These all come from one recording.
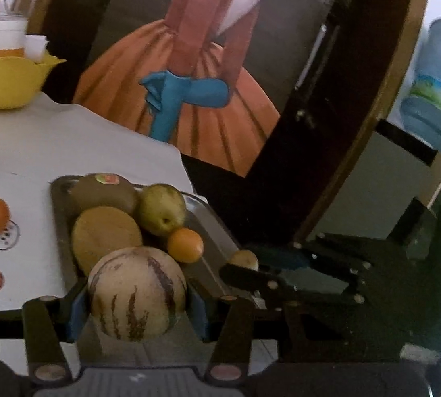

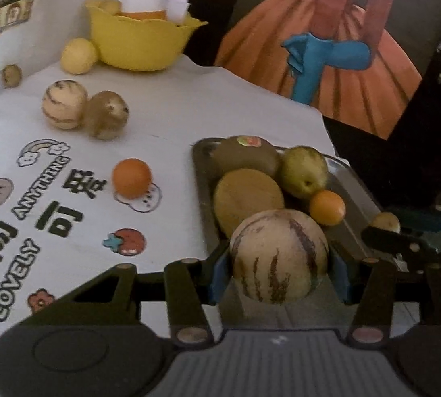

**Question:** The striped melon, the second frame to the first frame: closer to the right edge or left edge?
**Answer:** left edge

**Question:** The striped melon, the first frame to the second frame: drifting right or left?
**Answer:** right

